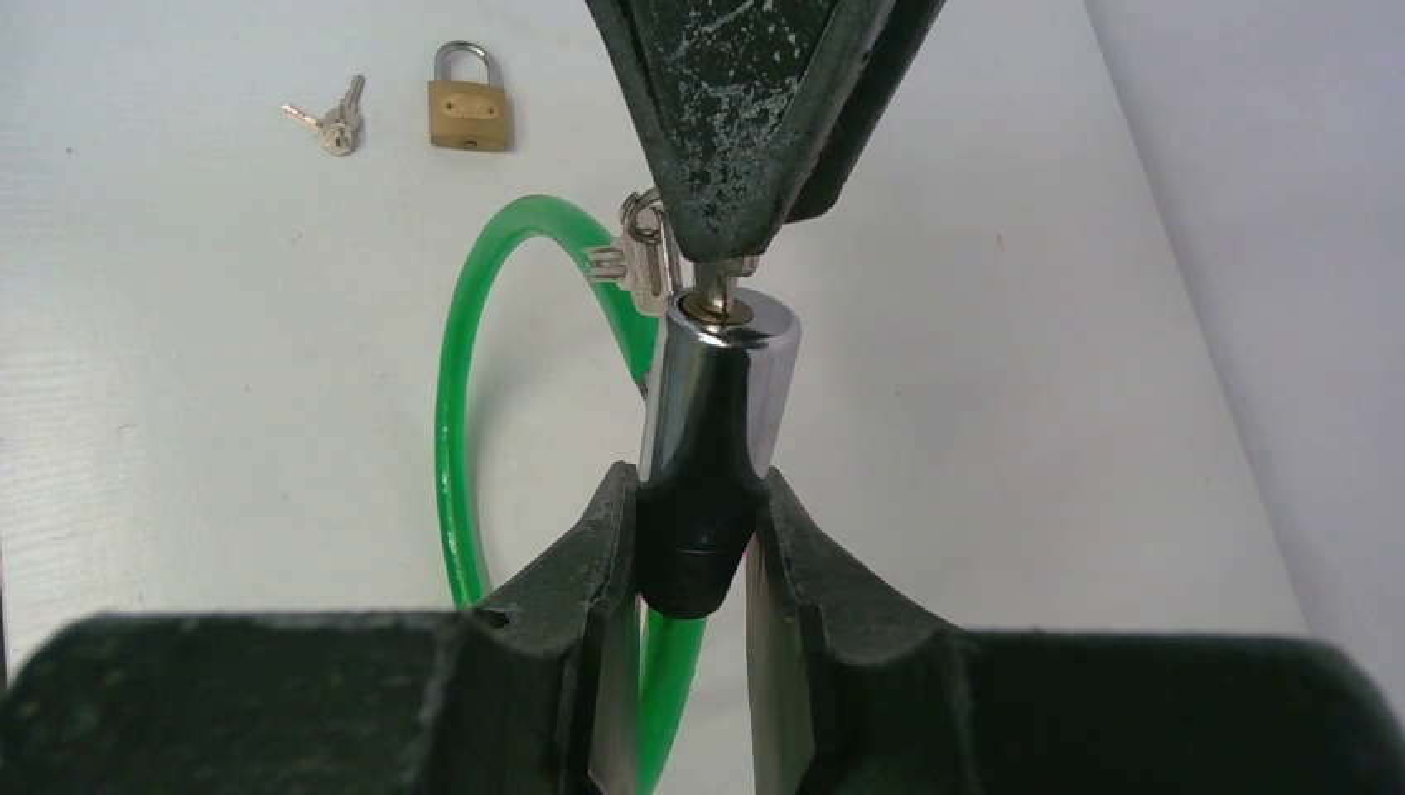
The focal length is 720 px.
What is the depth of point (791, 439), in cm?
38.4
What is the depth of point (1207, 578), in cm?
47.5
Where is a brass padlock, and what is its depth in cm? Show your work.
Position in the image: (471, 125)
Opposite edges: (429, 96), (506, 96)
Apparent size = 506 − 429 = 77 px
Actual size ≈ 3.6 cm
Depth = focal length × actual size / apparent size = 720 × 3.6 / 77 = 33.7 cm
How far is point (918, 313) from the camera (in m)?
0.44
